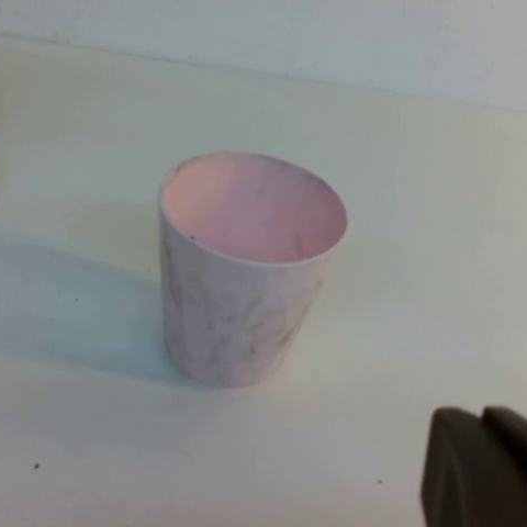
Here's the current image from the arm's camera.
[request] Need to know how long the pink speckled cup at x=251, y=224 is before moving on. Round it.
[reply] 11 centimeters
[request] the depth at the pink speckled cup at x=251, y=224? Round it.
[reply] 32 centimeters
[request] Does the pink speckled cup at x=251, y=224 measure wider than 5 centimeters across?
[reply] yes
